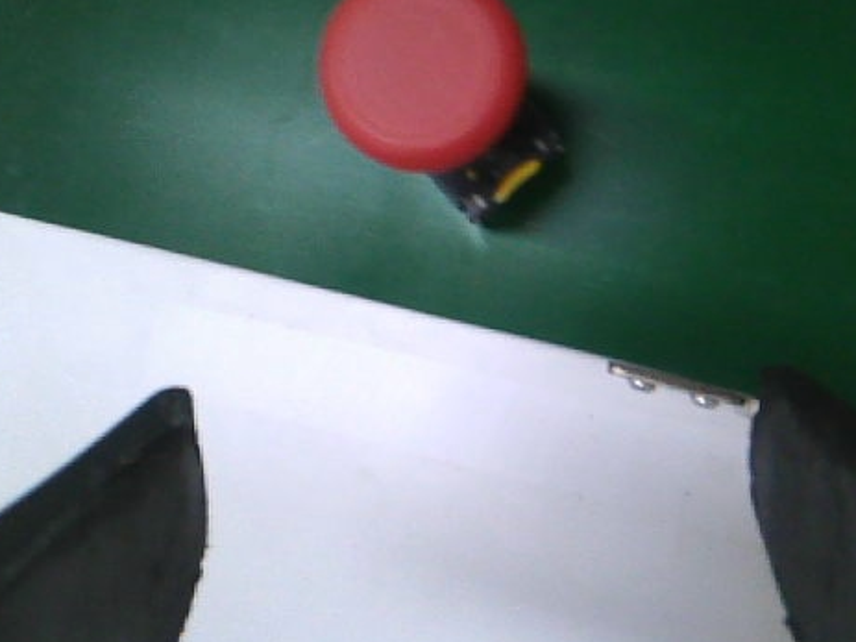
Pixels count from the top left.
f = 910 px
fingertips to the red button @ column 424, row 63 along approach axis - 6.5 centimeters
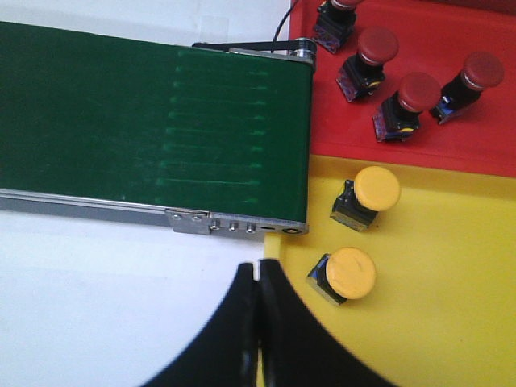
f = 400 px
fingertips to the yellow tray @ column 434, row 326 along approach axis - 19.5 centimeters
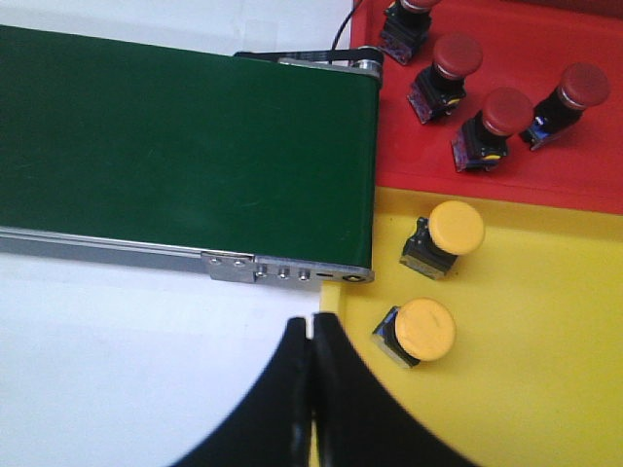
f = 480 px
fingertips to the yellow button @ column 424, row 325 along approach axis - 15.8 centimeters
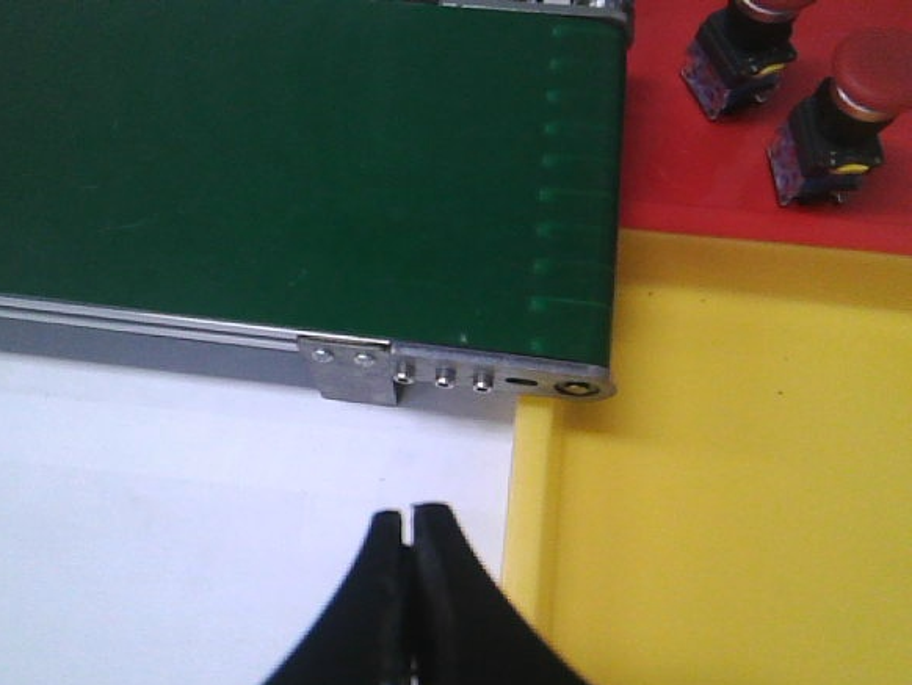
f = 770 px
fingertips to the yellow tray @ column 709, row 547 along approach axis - 16.5 centimeters
